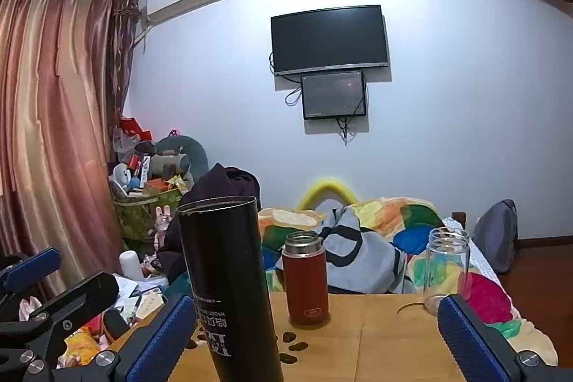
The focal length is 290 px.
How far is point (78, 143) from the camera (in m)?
1.399
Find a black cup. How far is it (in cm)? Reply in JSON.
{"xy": [233, 303], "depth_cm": 20.0}
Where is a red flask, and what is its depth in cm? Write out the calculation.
Location: (305, 278)
Opposite edges: (282, 281), (327, 278)
Span in the image = sqrt((327 - 282)^2 + (281 - 278)^2) = 45 px
Actual span: about 6.2 cm
Depth = focal length * actual span / span in the image = 290 * 6.2 / 45 = 40.0 cm
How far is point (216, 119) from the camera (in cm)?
191.2
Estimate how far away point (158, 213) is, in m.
1.241
